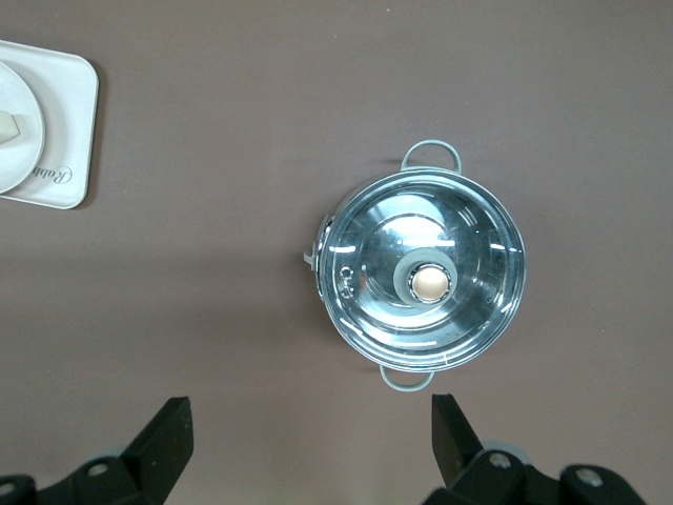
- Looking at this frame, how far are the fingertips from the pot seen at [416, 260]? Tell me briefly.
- The pot seen at [416, 260] lies roughly 30.3cm from the fingertips.
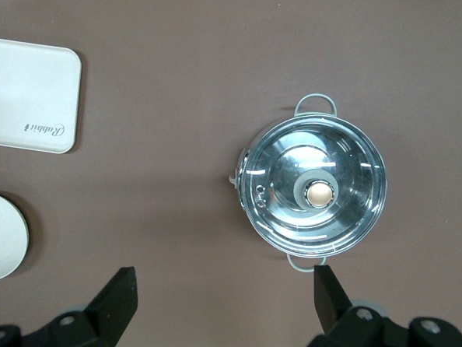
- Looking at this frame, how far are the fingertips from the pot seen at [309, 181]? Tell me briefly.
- The pot seen at [309, 181] lies roughly 32.8cm from the fingertips.
